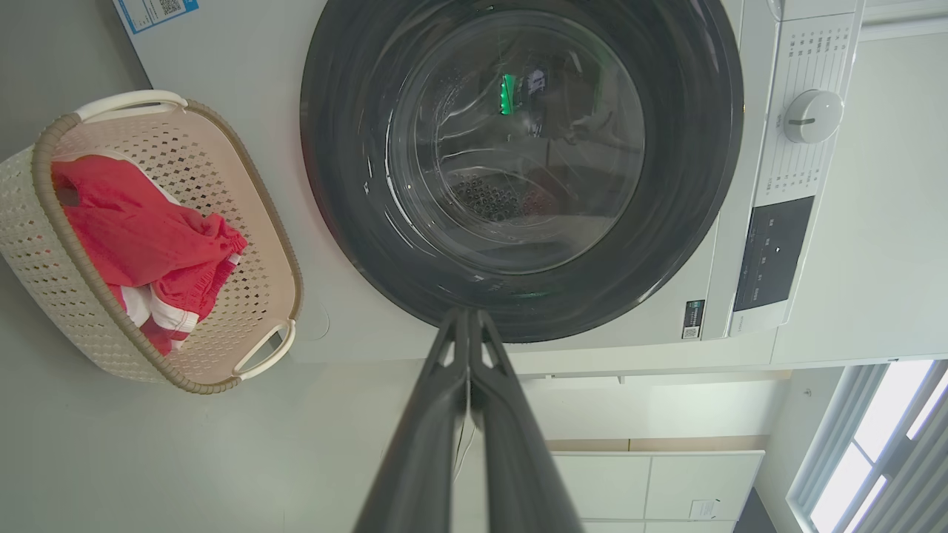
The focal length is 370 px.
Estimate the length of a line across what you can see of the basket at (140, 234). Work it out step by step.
Actual size ≈ 26.3 cm
Edge pixels: (77, 111), (221, 391)
Size in the image = √((221 − 77)² + (391 − 111)²) = 315 px
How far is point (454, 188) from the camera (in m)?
0.471
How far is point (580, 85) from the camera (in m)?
0.400
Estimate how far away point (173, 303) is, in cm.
35.1
